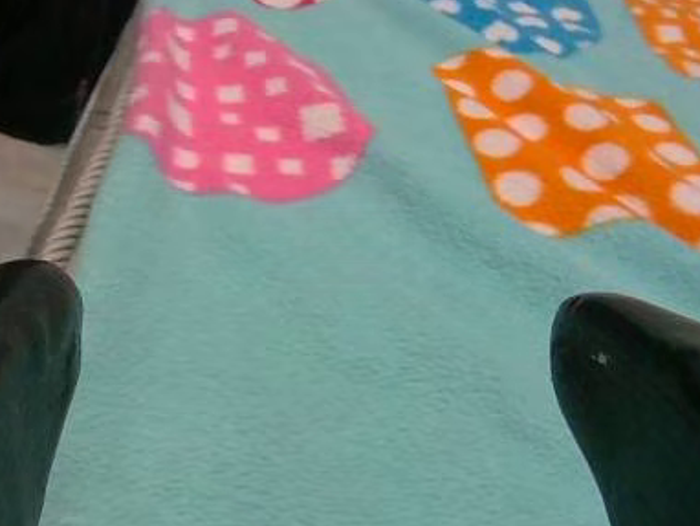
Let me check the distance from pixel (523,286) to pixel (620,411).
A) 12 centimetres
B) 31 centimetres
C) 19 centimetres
C
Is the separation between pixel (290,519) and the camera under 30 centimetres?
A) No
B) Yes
B
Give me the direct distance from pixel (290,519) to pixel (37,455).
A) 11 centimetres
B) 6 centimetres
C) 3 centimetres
A
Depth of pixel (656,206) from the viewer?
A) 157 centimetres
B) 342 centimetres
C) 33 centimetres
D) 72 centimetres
C
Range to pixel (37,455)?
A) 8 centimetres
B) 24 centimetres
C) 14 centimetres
A
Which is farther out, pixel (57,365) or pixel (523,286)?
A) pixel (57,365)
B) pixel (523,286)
B
